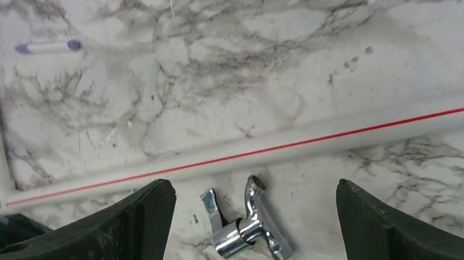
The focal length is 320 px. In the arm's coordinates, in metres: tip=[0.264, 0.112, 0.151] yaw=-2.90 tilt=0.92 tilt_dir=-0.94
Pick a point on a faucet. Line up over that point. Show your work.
Faucet: at (233, 237)
Where the gripper would land: (332, 162)
Error right in the picture ≈ -0.082 m
Error up in the picture ≈ -0.066 m
Picture right, in the arm's axes = (cos(yaw), sin(yaw)) = (cos(-2.90), sin(-2.90)) = (-0.971, -0.239)
Picture up, in the arm's axes = (-sin(yaw), cos(yaw)) = (0.239, -0.971)
Move = error right × picture right + error up × picture up = -0.082 × (-0.971, -0.239) + (-0.066) × (0.239, -0.971) = (0.064, 0.084) m
New position = tip + move = (0.264, 0.112) + (0.064, 0.084) = (0.328, 0.196) m
Distance to move = √(0.064² + 0.084²) = 0.106 m
Lined up already (within 0.02 m)? 0.106 ≥ 0.02, so no
